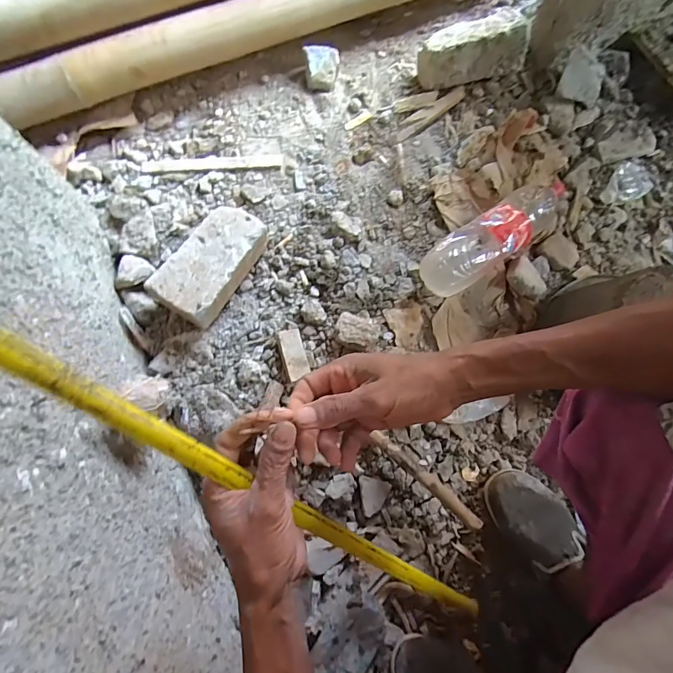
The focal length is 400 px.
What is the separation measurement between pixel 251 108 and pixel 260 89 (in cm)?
5.3

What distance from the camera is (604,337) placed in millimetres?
290

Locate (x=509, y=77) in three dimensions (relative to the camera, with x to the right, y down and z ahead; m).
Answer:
(0.363, -0.545, 0.849)

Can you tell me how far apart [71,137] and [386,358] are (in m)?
0.865

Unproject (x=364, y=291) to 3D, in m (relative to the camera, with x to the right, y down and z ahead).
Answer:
(0.051, -0.081, 0.727)

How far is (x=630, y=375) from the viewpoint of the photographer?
11.56 inches

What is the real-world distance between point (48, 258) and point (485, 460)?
0.710 m

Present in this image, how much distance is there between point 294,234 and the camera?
755 millimetres

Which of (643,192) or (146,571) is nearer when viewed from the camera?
(146,571)

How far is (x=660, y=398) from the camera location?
29.9cm

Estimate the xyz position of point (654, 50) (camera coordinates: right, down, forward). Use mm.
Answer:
(656, -591, 833)

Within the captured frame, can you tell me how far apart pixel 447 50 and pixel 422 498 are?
32.34 inches

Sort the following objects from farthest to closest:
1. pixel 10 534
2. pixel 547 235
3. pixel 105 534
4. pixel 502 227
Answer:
pixel 547 235 → pixel 502 227 → pixel 105 534 → pixel 10 534

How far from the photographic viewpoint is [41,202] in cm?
56.7

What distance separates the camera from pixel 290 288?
727 mm

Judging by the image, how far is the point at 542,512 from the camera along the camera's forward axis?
609 mm

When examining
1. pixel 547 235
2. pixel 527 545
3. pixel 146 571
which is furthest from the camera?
pixel 547 235

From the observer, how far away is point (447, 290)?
68.7 centimetres

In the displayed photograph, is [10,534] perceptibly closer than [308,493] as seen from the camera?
Yes

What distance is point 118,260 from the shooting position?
729mm

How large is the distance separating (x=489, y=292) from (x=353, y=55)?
0.609 metres

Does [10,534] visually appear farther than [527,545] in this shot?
No

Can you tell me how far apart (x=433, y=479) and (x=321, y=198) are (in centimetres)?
53.9
